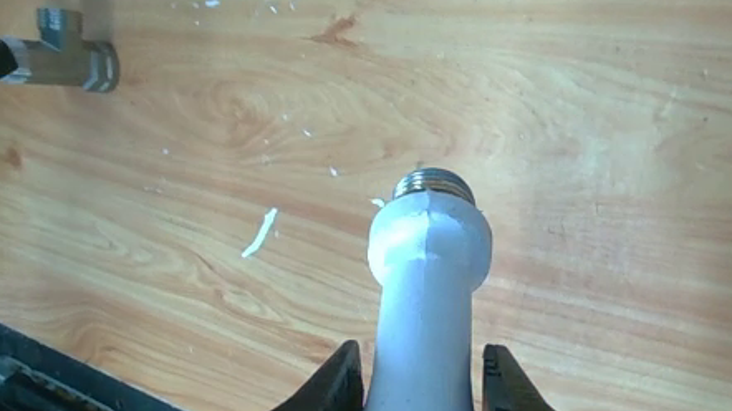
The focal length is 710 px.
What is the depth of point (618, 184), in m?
0.241
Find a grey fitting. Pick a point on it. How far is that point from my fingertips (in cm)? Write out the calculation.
Where the fingertips would meet: pixel (428, 363), depth ≈ 14.9 cm
Grey fitting: pixel (62, 58), depth ≈ 34.0 cm
Ahead = object depth - fingertip depth = 34.0 - 14.9 = 19.1 cm
Right of the fingertips ≈ -18.4 cm
Down from the fingertips ≈ -12.1 cm
Straight-line distance = √(ahead² + right² + down²) = √(19.1² + (-18.4)² + (-12.1)²) = 29.2 cm
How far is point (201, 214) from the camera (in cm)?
35.1
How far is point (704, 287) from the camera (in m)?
0.233
